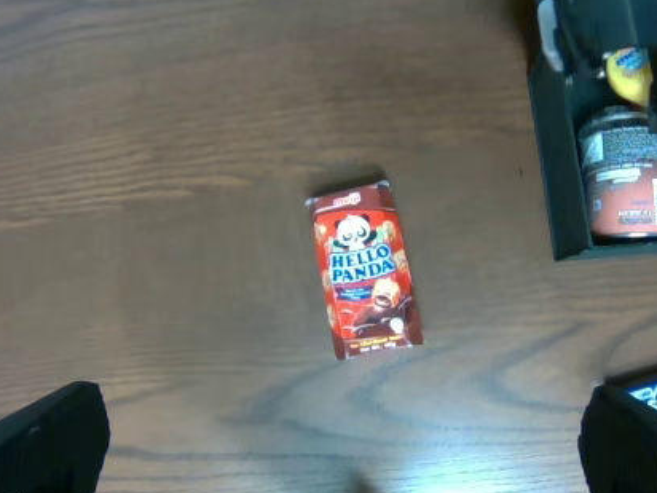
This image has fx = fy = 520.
The breadth of the Hello Panda box is about 3.0 inches.
Physically, the Hello Panda box is about 5.5 inches in length.
